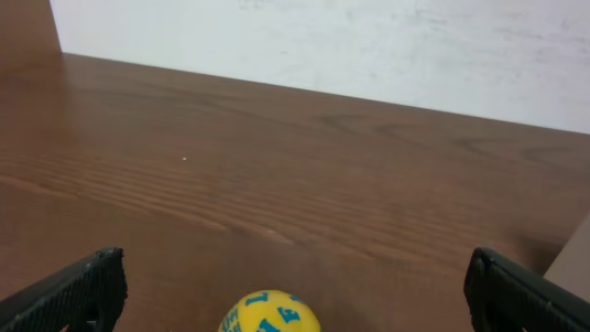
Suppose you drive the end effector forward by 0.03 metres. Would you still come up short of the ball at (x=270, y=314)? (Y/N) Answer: Y.
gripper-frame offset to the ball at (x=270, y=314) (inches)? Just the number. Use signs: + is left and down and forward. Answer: [0.4, 3.9, 2.4]
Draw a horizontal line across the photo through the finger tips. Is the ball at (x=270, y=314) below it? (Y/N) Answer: Y.
